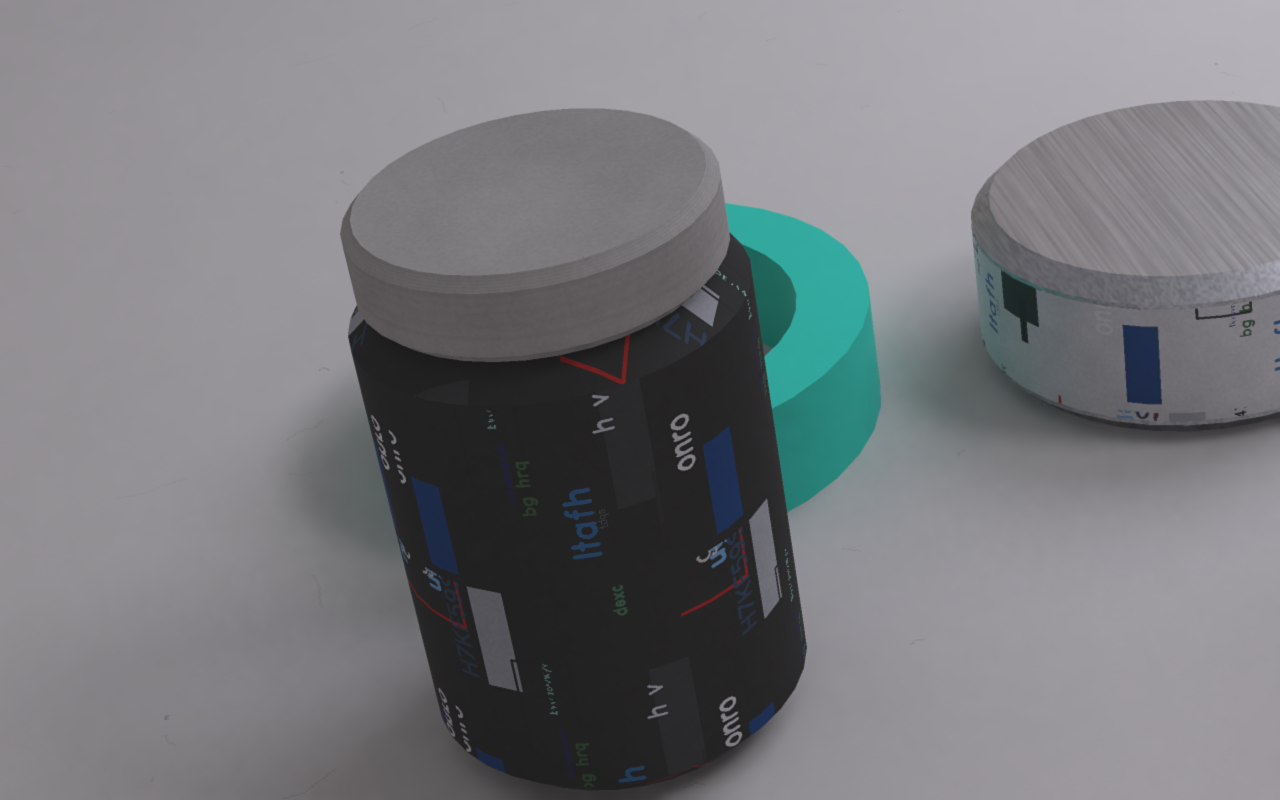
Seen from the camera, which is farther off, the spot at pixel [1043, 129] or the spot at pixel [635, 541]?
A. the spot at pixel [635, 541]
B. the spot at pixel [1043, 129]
B. the spot at pixel [1043, 129]
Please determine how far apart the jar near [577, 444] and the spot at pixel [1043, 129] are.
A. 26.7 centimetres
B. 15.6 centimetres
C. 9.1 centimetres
A. 26.7 centimetres
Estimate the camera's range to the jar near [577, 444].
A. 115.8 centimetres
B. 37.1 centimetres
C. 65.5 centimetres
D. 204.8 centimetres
B. 37.1 centimetres
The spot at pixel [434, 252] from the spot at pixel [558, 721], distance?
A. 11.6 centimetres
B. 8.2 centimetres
B. 8.2 centimetres
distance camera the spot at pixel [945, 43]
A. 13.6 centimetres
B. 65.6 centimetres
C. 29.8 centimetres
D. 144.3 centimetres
B. 65.6 centimetres
